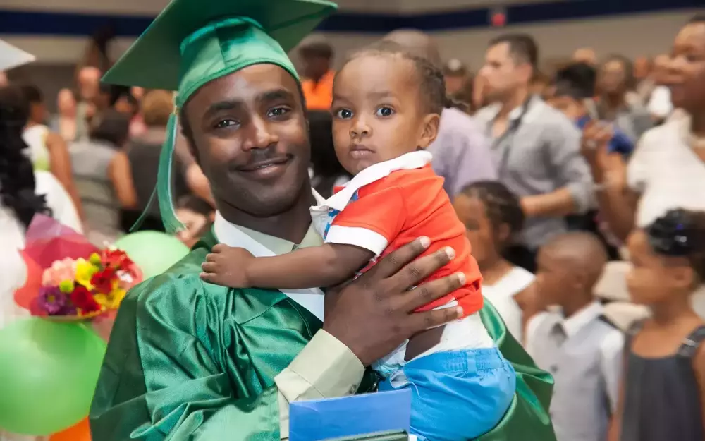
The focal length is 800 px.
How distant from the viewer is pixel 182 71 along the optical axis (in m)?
1.86

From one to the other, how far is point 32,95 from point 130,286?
378 cm

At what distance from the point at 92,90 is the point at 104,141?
1.80m

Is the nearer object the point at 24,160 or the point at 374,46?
the point at 374,46

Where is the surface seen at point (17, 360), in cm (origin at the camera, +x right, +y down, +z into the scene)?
(-95, 40, 229)

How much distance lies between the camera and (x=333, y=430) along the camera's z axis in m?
1.34

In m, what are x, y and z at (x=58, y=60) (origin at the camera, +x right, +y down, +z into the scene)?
(-4.40, -2.40, 12.04)

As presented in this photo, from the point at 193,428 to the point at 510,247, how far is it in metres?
2.82

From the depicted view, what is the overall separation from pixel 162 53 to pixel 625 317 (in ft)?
8.28

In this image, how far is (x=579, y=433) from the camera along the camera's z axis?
3152mm

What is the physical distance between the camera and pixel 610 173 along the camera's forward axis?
163 inches

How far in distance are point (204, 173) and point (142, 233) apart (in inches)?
43.2

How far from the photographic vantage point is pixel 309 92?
636cm

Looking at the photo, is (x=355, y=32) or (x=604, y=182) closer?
(x=604, y=182)

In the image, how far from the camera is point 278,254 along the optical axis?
1.80 m

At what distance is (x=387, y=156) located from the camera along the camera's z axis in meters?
1.75

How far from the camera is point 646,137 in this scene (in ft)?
11.9

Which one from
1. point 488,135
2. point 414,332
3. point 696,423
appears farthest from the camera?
point 488,135

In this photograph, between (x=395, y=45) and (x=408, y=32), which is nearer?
(x=395, y=45)

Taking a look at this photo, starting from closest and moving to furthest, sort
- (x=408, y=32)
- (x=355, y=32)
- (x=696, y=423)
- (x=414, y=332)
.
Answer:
(x=414, y=332) → (x=696, y=423) → (x=408, y=32) → (x=355, y=32)

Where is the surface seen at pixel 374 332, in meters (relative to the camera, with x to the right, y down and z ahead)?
(0.04, 0.22, 1.59)

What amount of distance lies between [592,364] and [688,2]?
8.60m

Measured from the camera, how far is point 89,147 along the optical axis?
559 centimetres
